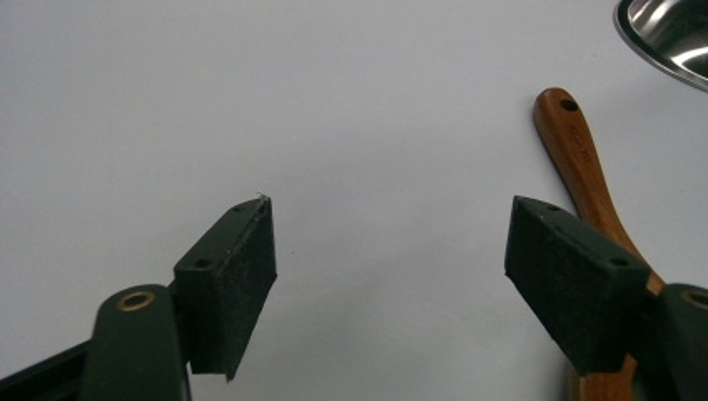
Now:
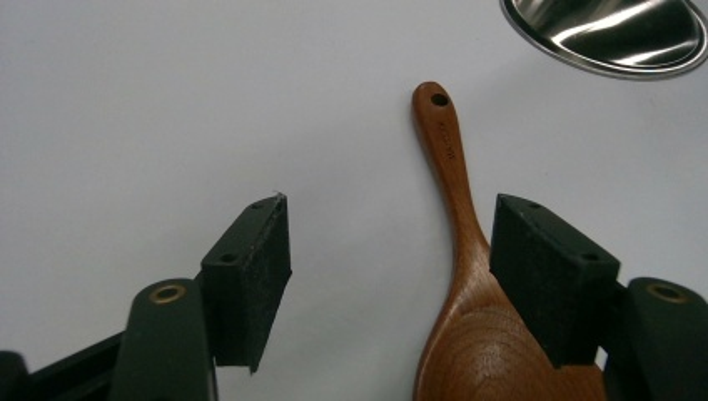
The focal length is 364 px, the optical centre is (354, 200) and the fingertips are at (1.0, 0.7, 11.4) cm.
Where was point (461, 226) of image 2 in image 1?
[606, 227]
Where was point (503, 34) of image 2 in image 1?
[619, 51]
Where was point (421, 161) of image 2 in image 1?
[548, 163]
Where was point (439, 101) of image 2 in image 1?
[568, 106]
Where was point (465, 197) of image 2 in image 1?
[606, 200]
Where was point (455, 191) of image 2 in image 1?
[595, 192]
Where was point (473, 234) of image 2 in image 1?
[621, 236]
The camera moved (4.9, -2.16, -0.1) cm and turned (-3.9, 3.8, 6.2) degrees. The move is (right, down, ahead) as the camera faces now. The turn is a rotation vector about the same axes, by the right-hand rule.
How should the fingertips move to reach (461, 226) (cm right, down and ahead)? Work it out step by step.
Match in image 1: (606, 227)
Lens distortion: small
With the camera's turn undone = (606, 227) rotated by (3.9, -3.8, -6.2) degrees = (572, 177)
Shift in x = 572 - 461 = 111 px
Pixels from centre = 572 - 354 = 218 px
Depth = (focal length * move right - pixels from centre * move ahead) / shift = (364 * 4.9 - 218 * (-0.1)) / 111 = (1783.6 - (-21.8)) / 111 = 1805.4 / 111 = 16.3 cm
Right of the camera = (x - centre x) * depth / focal length = (461 - 354) * 16.3 / 364 = 4.8 cm
Down from the camera = (y - centre y) * depth / focal length = (226 - 200) * 16.3 / 364 = 1.2 cm
From the fingertips = (right, down, depth) - fingertips = (4.8, 1.2, 16.3) - (1.0, 0.7, 11.4) = (3.8, 0.5, 4.9) cm
Would closing now pinch that exact spot? no
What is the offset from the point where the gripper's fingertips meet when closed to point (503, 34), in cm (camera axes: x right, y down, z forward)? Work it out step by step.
Match in image 1: (619, 51)
Lens distortion: small
With the camera's turn undone = (619, 51) rotated by (3.9, -3.8, -6.2) degrees = (573, 2)
Shift in x = 573 - 503 = 70 px
Pixels from centre = 573 - 354 = 219 px
Depth = (focal length * move right - pixels from centre * move ahead) / shift = (364 * 4.9 - 219 * (-0.1)) / 70 = (1783.6 - (-21.9)) / 70 = 1805.5 / 70 = 25.8 cm
Right of the camera ≈ 10.6 cm
Down from the camera ≈ -11.9 cm
From the fingertips = (right, down, depth) - fingertips = (10.6, -11.9, 25.8) - (1.0, 0.7, 11.4) = (9.6, -12.6, 14.4) cm
Would closing now pinch that exact spot? no
